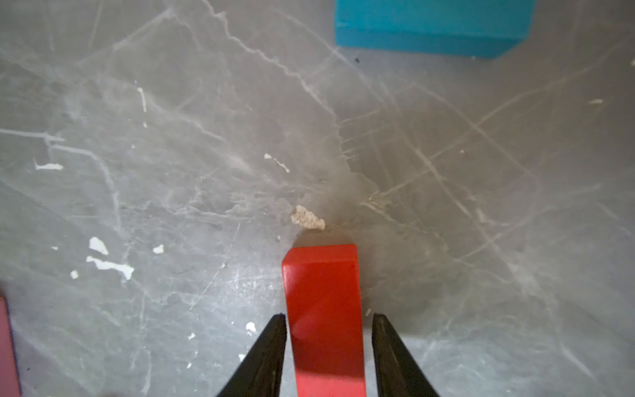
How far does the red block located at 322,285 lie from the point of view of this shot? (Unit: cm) Estimated at 8.1 centimetres.
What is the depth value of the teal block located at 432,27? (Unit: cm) Looks like 7.0 centimetres.
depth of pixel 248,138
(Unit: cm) About 9.4 centimetres.
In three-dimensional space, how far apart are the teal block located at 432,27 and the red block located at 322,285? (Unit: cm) The distance is about 8.7 centimetres.
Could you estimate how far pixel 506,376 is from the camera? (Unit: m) Looks like 0.104 metres.
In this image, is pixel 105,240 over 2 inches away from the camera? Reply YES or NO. YES
